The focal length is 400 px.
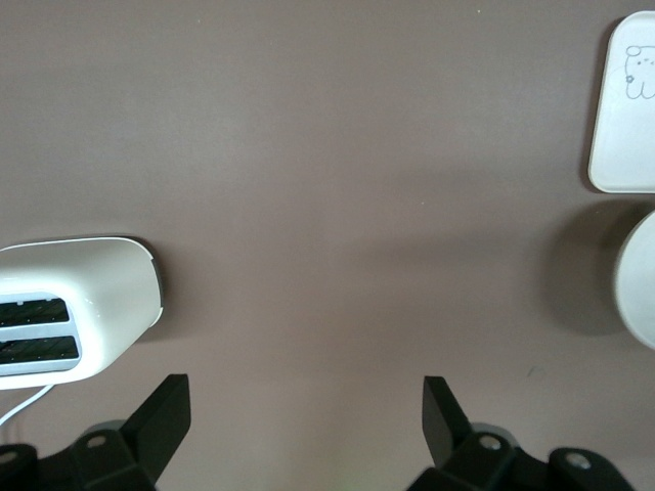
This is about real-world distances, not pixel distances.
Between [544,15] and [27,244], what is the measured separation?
739 millimetres

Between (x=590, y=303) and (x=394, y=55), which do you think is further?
(x=590, y=303)

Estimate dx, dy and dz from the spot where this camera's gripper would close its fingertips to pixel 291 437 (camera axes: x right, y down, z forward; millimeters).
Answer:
(-52, 234, 459)

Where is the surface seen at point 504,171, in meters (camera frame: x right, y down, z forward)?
(0.233, -0.106, 0.531)

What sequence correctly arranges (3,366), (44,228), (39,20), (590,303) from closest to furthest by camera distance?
1. (3,366)
2. (39,20)
3. (44,228)
4. (590,303)

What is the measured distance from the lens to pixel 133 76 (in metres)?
0.494

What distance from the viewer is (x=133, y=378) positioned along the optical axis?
0.594 metres

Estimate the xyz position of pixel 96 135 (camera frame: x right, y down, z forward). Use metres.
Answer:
(-0.303, -0.148, 0.510)

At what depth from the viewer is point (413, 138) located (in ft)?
1.703

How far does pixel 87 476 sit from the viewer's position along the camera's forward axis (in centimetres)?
9.4

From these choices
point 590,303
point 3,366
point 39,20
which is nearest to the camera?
point 3,366

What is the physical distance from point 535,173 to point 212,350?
0.520 m

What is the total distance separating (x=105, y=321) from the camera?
41.8 centimetres

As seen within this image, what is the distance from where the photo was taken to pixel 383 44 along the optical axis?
49.2cm

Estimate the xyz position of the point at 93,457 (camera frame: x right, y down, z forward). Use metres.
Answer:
(-0.061, 0.054, 0.101)

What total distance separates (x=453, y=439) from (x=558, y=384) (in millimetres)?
609

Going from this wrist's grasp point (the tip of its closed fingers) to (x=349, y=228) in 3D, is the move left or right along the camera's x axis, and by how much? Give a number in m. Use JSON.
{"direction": "right", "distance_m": 0.036}

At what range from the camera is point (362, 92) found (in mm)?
504

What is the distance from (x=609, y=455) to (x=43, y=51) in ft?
3.312

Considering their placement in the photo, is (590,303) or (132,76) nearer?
(132,76)

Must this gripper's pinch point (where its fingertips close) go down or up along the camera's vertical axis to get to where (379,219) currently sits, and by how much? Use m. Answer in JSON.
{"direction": "up", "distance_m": 0.104}

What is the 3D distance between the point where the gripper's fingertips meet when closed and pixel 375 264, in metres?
0.403

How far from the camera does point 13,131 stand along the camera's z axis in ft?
1.663

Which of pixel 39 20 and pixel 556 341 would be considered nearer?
pixel 39 20

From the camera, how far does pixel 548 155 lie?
52.8 centimetres

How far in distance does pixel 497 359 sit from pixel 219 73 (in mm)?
562

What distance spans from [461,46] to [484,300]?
1.127ft
